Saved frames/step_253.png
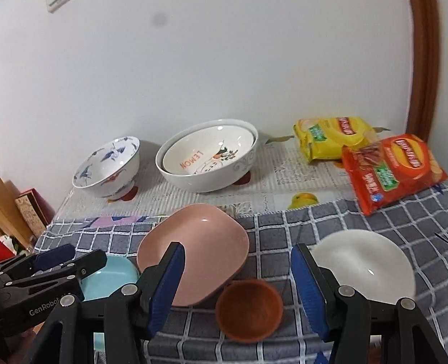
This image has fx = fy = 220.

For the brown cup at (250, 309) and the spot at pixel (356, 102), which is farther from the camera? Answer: The spot at pixel (356, 102).
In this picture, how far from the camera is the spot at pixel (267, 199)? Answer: 0.341 meters.
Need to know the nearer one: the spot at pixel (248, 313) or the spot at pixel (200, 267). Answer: The spot at pixel (248, 313).
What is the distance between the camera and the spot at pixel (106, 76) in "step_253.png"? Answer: 0.424 meters.
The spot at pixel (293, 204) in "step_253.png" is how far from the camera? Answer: 0.324 meters.
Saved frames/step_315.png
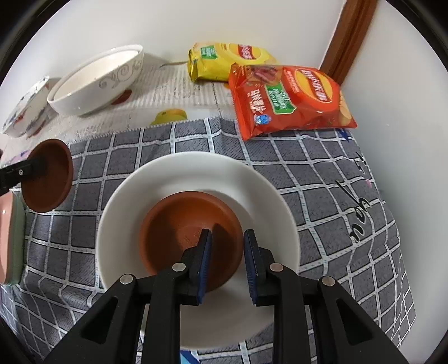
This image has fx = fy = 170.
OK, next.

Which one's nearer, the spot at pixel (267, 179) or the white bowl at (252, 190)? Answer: The white bowl at (252, 190).
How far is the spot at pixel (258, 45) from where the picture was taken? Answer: 0.288 meters.
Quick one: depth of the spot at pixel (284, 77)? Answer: 0.179 meters.
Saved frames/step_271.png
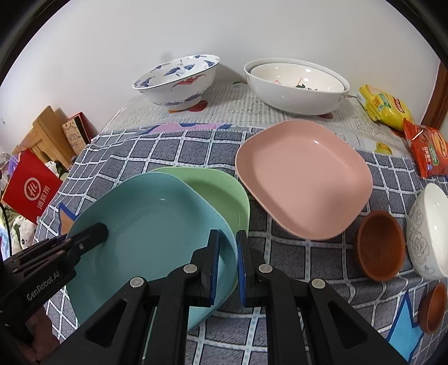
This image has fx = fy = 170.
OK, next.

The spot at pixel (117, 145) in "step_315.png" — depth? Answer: 0.172 meters.
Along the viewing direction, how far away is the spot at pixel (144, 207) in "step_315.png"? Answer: 0.109 meters.
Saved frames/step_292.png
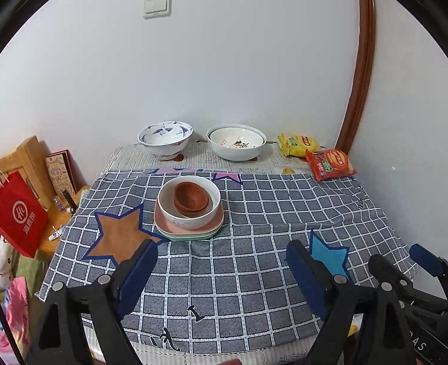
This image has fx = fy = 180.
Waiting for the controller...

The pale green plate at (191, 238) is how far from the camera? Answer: 0.331 meters.
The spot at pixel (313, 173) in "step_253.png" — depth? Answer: 0.377 meters.
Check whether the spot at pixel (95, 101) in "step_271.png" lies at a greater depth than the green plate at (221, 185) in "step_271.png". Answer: Yes.
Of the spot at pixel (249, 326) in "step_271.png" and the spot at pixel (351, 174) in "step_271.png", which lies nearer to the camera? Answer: The spot at pixel (249, 326) in "step_271.png".
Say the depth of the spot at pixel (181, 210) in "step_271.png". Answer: 0.149 meters.
